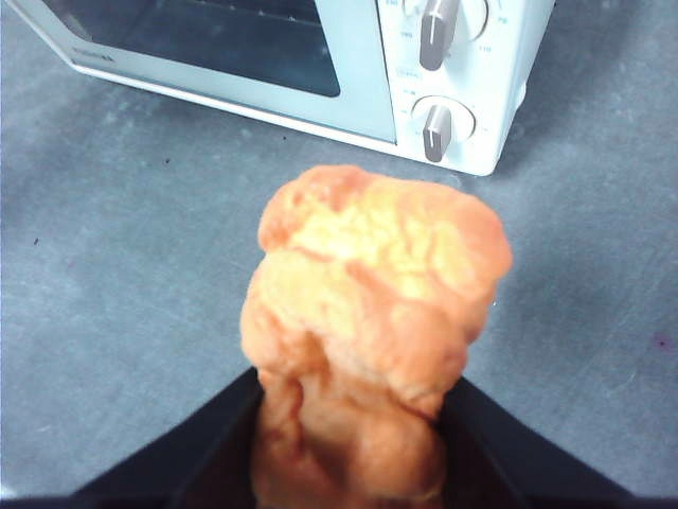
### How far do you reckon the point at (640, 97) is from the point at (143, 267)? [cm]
38.9 cm

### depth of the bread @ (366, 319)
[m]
0.083 m

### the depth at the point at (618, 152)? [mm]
334 mm

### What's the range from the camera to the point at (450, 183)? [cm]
34.7 cm

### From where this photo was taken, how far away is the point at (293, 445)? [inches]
3.4 in

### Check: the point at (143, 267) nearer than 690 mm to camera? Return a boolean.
True

